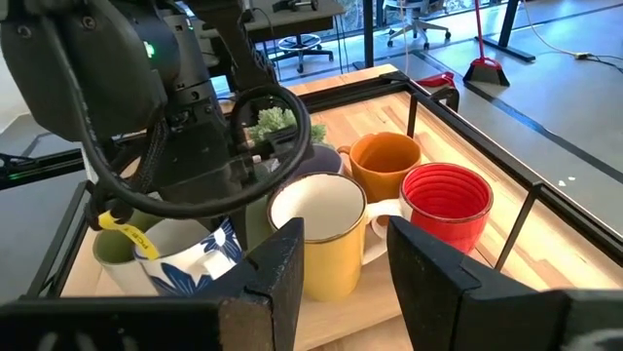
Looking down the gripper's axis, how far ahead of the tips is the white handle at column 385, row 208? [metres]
Approx. 0.198 m.

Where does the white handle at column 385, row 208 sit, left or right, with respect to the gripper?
It's right for the white handle at column 385, row 208.

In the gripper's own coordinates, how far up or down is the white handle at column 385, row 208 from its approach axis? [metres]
It's 0.089 m down.

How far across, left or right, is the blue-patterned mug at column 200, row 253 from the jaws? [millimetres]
107 mm to the left.

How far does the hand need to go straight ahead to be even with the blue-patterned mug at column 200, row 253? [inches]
4.9 in along the approach axis.

